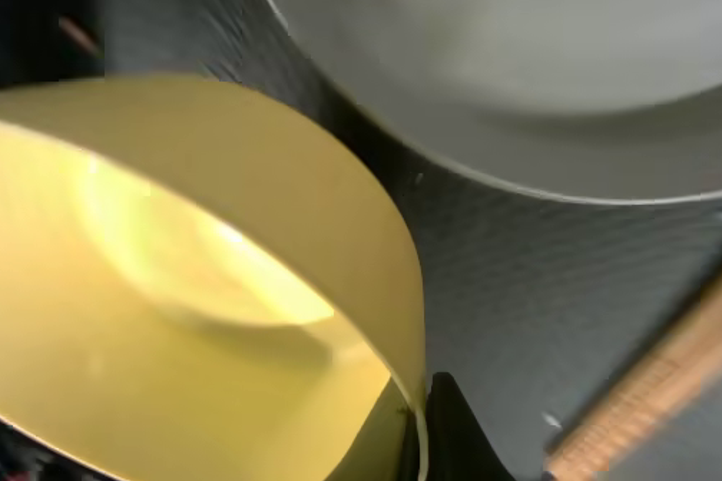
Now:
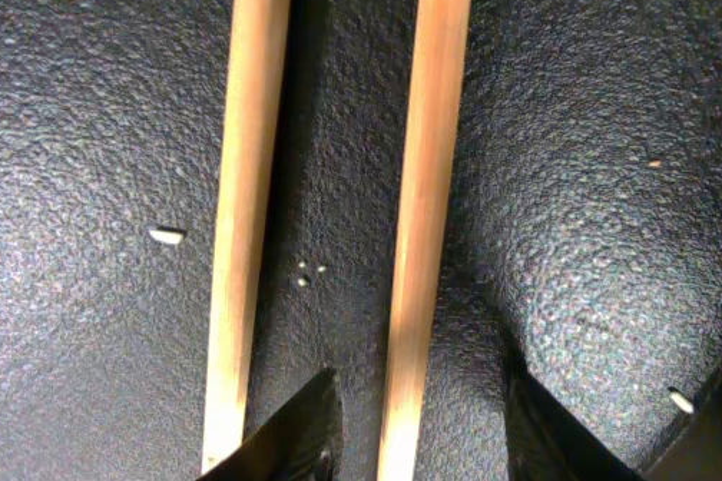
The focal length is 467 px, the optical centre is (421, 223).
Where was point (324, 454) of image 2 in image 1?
on the gripper
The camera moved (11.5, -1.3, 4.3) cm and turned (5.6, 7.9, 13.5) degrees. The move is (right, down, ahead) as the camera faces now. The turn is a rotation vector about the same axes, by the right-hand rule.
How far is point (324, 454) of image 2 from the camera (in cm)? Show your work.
Same point in image 1: it moves with the camera, so can't triangulate
Depth by eye ≈ 8.1 cm
